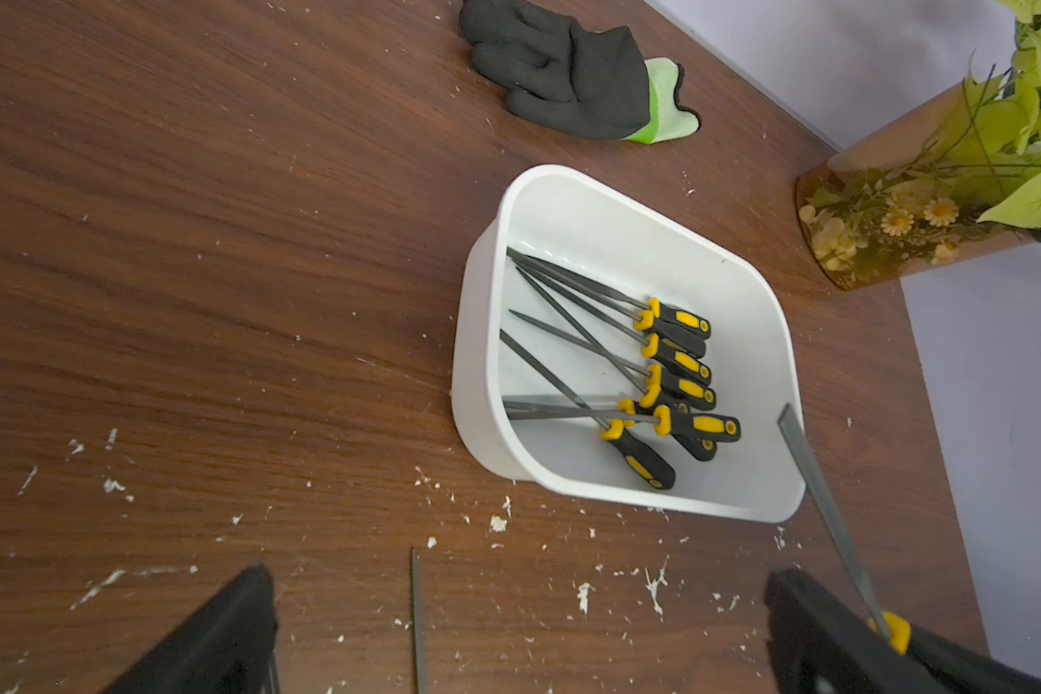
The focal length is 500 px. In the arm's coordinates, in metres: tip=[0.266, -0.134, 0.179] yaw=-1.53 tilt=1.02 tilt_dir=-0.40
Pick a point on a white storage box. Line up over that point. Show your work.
White storage box: pixel (566, 218)
Going straight down, the gripper lands at: (301, 550)
Gap right in the picture ≈ 0.121 m
Gap up in the picture ≈ 0.172 m
Picture right, in the arm's axes = (cos(yaw), sin(yaw)) = (cos(-1.53), sin(-1.53)) = (0.041, -0.999)
Picture up, in the arm's axes = (-sin(yaw), cos(yaw)) = (0.999, 0.041)
Move = gap right · picture right + gap up · picture up = 0.121 · (0.041, -0.999) + 0.172 · (0.999, 0.041) = (0.177, -0.114) m
Target = tip + move = (0.266, -0.134) + (0.177, -0.114) = (0.443, -0.248) m
Length of the move = √(0.177² + (-0.114)²) = 0.211 m
Lined up before the move (within 0.02 m)? 0.211 ≥ 0.02, so no
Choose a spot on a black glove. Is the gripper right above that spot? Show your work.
Black glove: pixel (581, 84)
Going straight down, the gripper lands at: (301, 550)
Gap right in the picture ≈ 0.153 m
Gap up in the picture ≈ 0.303 m
Picture right, in the arm's axes = (cos(yaw), sin(yaw)) = (cos(-1.53), sin(-1.53)) = (0.041, -0.999)
Picture up, in the arm's axes = (-sin(yaw), cos(yaw)) = (0.999, 0.041)
Move = gap right · picture right + gap up · picture up = 0.153 · (0.041, -0.999) + 0.303 · (0.999, 0.041) = (0.309, -0.140) m
Target = tip + move = (0.266, -0.134) + (0.309, -0.140) = (0.575, -0.274) m
Length of the move = √(0.309² + (-0.140)²) = 0.339 m
Lined up (within 0.02 m)? 0.339 ≥ 0.02, so no
